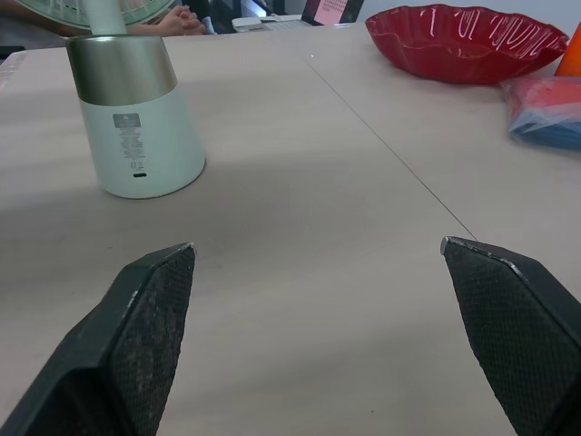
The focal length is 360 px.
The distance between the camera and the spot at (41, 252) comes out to 219 mm.
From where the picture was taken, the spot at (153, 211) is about 251 mm away.
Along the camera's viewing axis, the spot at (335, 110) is 375 mm out.
